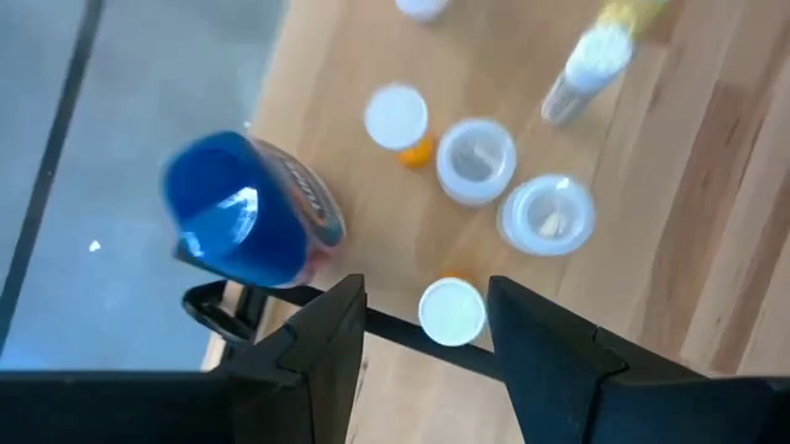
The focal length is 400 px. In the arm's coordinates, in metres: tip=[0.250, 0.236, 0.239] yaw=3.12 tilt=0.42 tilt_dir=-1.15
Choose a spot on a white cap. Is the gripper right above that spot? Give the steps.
White cap: at (396, 111)
Where the gripper would land: (455, 266)
Offset right in the picture ≈ -0.020 m
Offset up in the picture ≈ 0.067 m
Picture right, in the arm's axes = (cos(yaw), sin(yaw)) = (cos(3.12), sin(3.12)) = (-1.000, 0.022)
Picture up, in the arm's axes = (-sin(yaw), cos(yaw)) = (-0.022, -1.000)
Move = offset right × picture right + offset up × picture up = -0.020 × (-1.000, 0.022) + 0.067 × (-0.022, -1.000) = (0.019, -0.067) m
Target = tip + move = (0.250, 0.236) + (0.019, -0.067) = (0.269, 0.169) m
Distance to move = √(0.019² + (-0.067)²) = 0.070 m
Lined up (within 0.02 m)? 0.070 ≥ 0.02, so no
